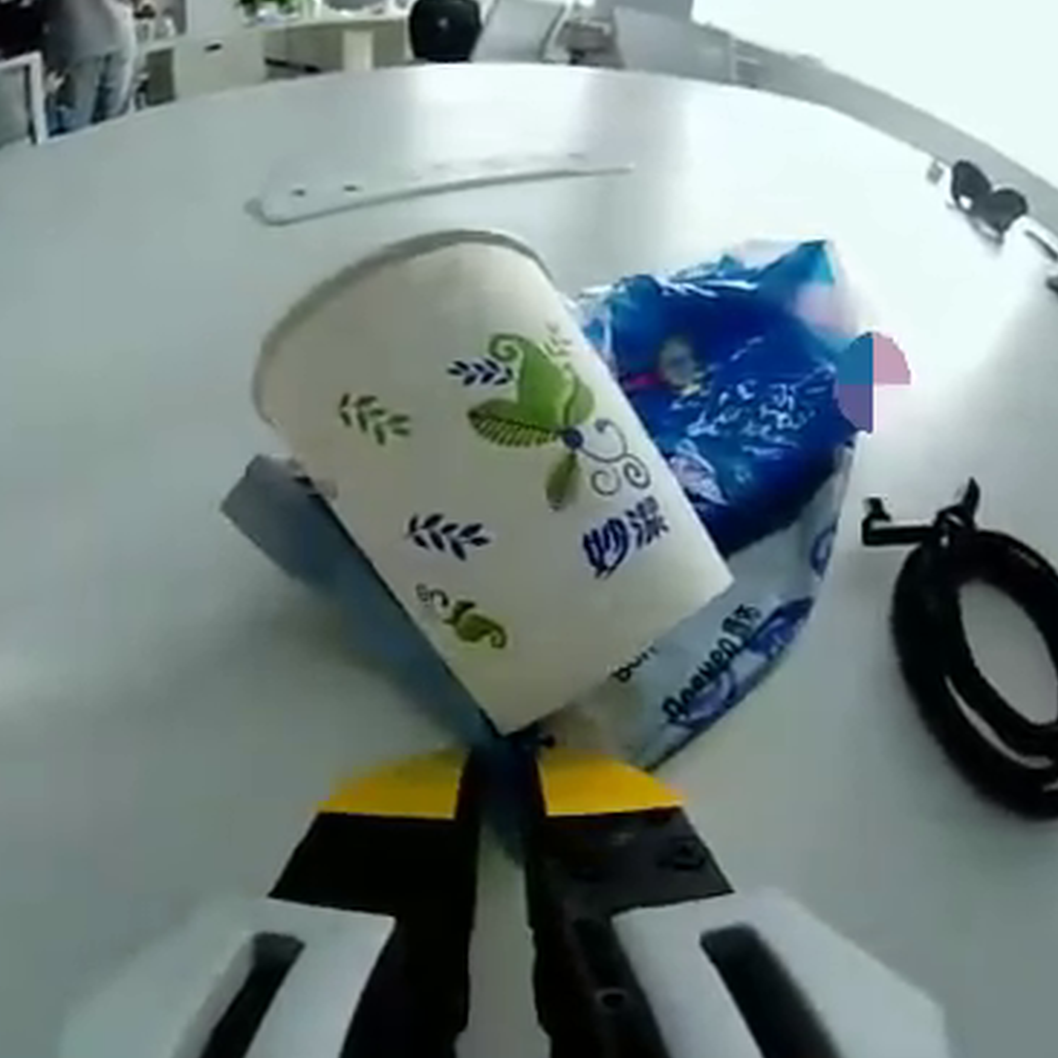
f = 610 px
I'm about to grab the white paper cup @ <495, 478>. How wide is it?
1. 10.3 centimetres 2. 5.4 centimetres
2
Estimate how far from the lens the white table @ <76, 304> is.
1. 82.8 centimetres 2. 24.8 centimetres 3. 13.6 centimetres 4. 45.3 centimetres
2
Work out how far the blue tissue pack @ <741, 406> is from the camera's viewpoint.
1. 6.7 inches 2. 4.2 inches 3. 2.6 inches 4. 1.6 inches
1
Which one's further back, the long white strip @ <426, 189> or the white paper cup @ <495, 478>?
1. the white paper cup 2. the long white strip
2
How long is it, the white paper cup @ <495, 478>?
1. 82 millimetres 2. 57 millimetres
1
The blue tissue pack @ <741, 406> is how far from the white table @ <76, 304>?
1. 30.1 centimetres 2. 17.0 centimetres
1
